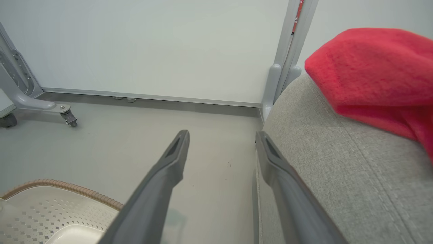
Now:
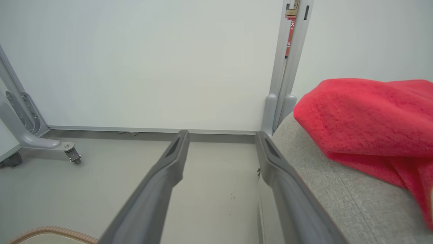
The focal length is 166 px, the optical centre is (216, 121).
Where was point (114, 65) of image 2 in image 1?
[110, 23]
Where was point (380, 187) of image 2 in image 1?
[388, 138]
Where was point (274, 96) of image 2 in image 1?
[279, 66]
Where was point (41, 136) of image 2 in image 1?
[35, 98]
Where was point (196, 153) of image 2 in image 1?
[195, 123]
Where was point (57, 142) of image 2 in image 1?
[52, 104]
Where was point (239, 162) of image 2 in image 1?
[237, 132]
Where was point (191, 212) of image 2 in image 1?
[188, 176]
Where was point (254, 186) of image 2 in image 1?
[250, 155]
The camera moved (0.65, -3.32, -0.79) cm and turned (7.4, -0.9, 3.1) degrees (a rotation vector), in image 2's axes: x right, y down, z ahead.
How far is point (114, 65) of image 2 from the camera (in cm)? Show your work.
Same point in image 1: (110, 23)
Lens distortion: small
With the camera's turn undone = (110, 23) rotated by (-7.4, 0.9, -3.1) degrees = (116, 56)
Parallax in y = 56 - 65 = -9 px, too small to triangulate
Depth by eye ≈ 55.7 cm
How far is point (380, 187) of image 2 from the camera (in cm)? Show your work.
Same point in image 1: (388, 138)
Lens distortion: too large to triangulate
Depth by eye ≈ 13.7 cm
